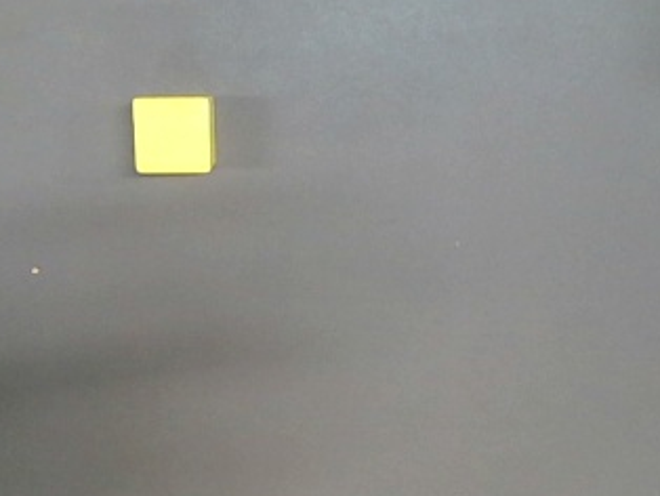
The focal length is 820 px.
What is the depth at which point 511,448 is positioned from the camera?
2.106 feet

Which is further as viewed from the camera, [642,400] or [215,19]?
[642,400]

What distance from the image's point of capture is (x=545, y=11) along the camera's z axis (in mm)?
578

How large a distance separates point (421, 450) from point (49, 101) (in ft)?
1.254

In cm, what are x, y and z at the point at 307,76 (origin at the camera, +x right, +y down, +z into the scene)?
(-1.6, -12.0, 57.8)

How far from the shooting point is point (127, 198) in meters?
0.587

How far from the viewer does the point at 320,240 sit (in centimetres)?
60.1

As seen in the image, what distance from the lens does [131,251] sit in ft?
1.950

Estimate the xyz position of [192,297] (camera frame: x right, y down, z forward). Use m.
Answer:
(-0.103, 0.037, 0.603)

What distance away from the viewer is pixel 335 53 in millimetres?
576

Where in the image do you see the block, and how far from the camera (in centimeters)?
[173,137], 52.8 centimeters

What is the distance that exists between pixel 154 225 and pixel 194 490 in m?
0.214

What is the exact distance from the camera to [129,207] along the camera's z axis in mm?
588

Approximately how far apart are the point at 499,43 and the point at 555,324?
21.4 cm

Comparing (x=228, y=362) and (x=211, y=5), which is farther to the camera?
(x=228, y=362)

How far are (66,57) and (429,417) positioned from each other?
1.238 feet

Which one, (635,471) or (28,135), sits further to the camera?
(635,471)

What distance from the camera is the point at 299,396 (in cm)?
62.3
